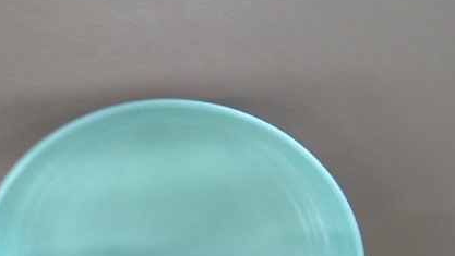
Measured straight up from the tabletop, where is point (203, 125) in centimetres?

1.5

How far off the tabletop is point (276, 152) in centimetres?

1.9

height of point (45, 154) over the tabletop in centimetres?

2.1

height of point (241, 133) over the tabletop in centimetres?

1.8

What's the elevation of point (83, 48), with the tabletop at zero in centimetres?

0.0

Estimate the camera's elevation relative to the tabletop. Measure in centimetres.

21.6

